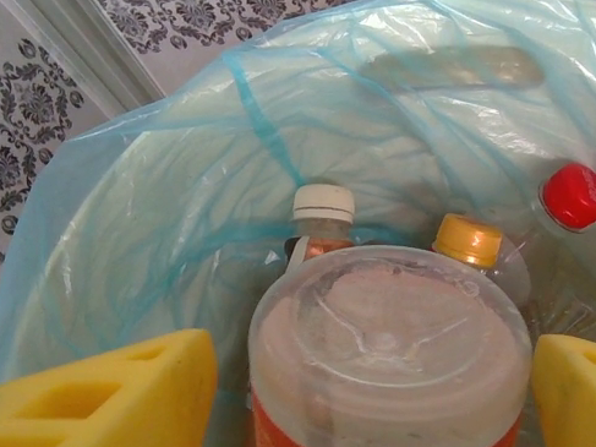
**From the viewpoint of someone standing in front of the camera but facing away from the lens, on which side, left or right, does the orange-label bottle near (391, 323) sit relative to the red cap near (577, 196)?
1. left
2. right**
1

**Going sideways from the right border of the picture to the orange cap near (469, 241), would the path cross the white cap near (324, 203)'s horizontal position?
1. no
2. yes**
1

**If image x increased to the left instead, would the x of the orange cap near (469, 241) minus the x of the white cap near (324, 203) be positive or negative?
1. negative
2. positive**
1

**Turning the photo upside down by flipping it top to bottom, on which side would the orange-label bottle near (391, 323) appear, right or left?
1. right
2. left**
1

